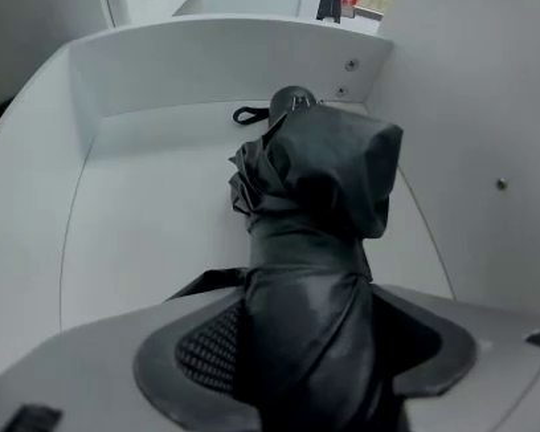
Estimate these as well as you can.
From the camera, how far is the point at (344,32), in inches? 4.6 inches
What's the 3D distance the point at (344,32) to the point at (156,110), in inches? 7.3 inches
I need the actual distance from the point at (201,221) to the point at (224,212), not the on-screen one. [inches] 0.6 inches
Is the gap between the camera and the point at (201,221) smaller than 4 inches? Nope
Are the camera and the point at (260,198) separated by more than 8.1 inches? Nope
